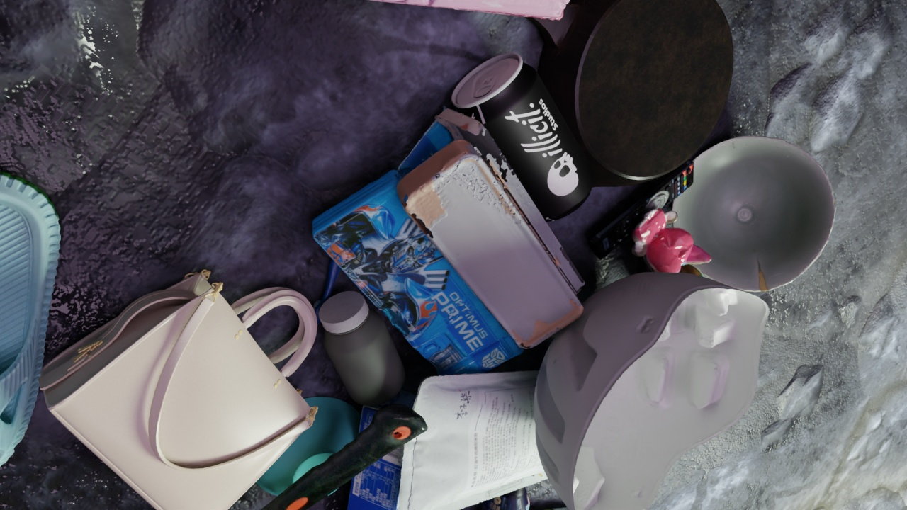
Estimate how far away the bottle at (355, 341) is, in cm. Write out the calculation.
Edge pixels: (337, 293), (384, 404)
True span: about 11.3 cm
Span in pixels = sqrt((384 - 337)^2 + (404 - 293)^2) = 121 px
Focal length: about 650 px
Distance from the camera = focal length * true span / span in pixels = 650 * 11.3 / 121 = 60.7 cm
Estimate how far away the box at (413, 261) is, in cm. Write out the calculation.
Edge pixels: (354, 193), (480, 372)
True span: about 20.8 cm
Span in pixels = sqrt((480 - 354)^2 + (372 - 193)^2) = 219 px
Distance from the camera = focal length * true span / span in pixels = 650 * 20.8 / 219 = 61.7 cm
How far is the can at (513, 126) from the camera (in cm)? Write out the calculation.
Edge pixels: (475, 67), (585, 199)
True span: about 15.8 cm
Span in pixels = sqrt((585 - 475)^2 + (199 - 67)^2) = 172 px
Distance from the camera = focal length * true span / span in pixels = 650 * 15.8 / 172 = 59.7 cm
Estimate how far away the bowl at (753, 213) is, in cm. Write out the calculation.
Edge pixels: (672, 209), (834, 209)
True span: about 18.9 cm
Span in pixels = 834 - 672 = 162 px
Distance from the camera = focal length * true span / span in pixels = 650 * 18.9 / 162 = 75.8 cm
